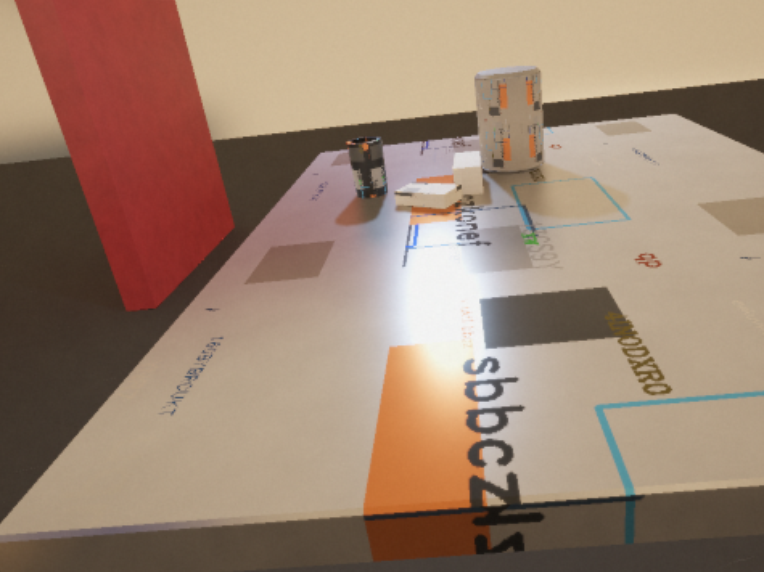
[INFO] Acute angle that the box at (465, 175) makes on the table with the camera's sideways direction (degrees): 82 deg
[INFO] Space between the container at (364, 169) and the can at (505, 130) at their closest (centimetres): 11.5 cm
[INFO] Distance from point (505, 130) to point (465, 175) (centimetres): 8.4 cm
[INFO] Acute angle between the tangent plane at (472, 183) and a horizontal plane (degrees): 90 deg
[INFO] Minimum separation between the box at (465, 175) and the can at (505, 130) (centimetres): 1.0 cm
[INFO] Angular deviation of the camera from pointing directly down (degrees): 65 deg
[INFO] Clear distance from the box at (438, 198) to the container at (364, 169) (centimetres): 3.6 cm
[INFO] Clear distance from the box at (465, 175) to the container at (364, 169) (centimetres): 7.6 cm
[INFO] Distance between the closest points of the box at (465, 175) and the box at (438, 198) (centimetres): 0.5 cm
